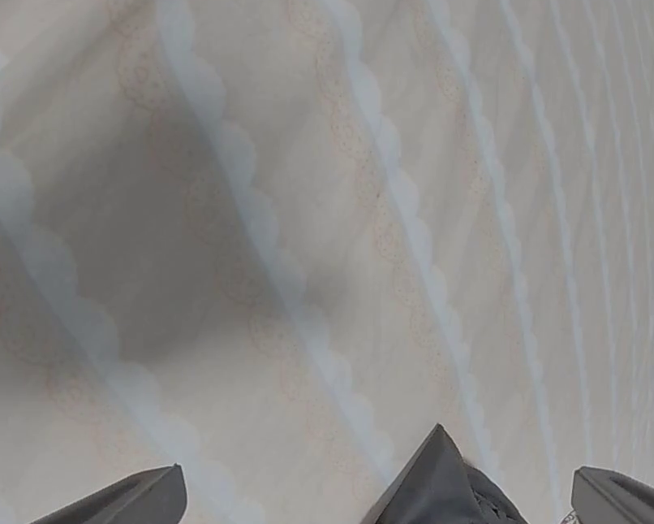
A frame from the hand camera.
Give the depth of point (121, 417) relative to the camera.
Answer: 14.8 cm.
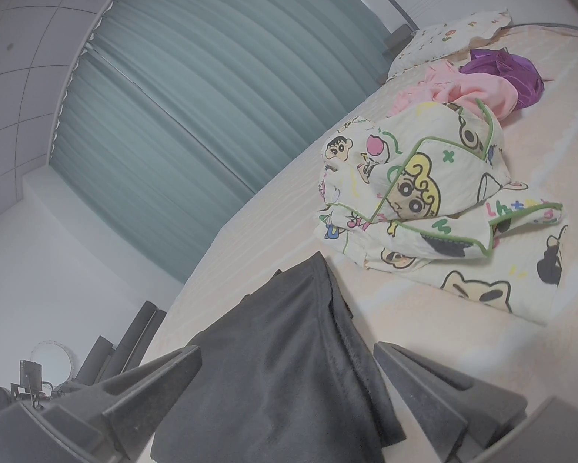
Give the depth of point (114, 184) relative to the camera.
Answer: 161.9 cm.
